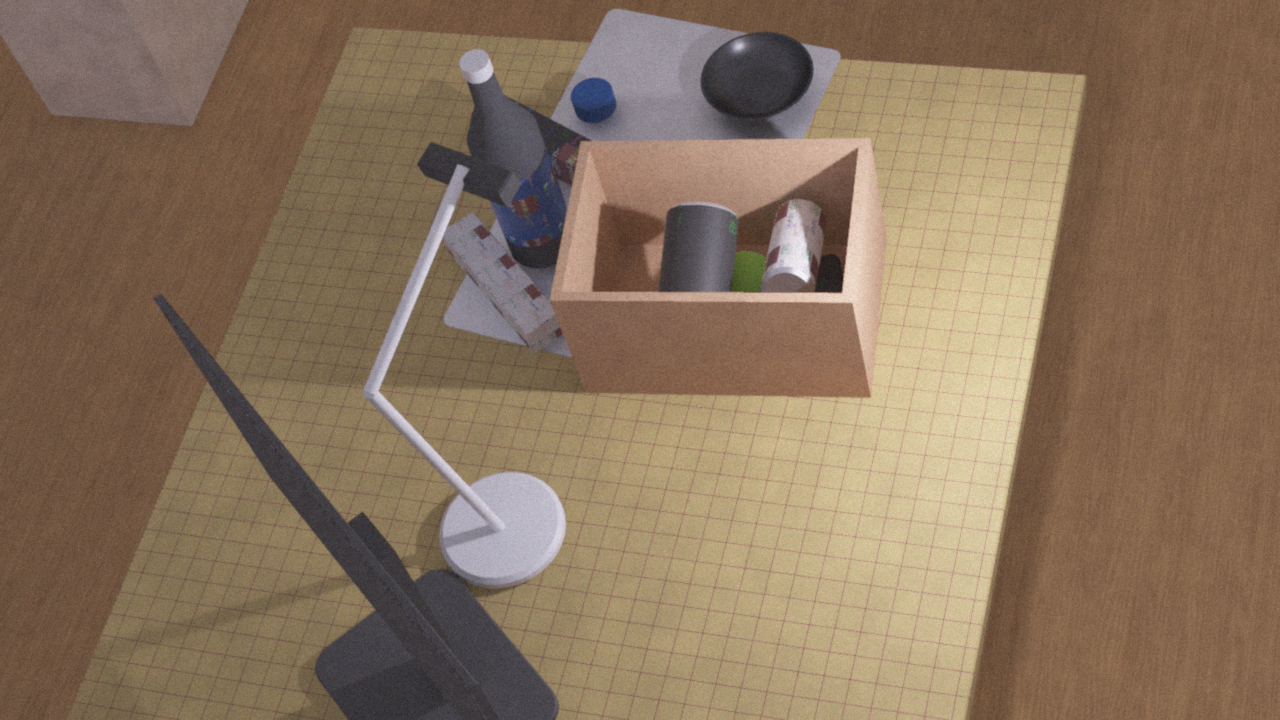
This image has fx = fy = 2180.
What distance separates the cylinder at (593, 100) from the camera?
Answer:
248 centimetres
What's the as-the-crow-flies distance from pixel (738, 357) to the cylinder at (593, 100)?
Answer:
44 centimetres
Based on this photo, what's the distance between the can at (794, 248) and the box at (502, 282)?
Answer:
35 centimetres
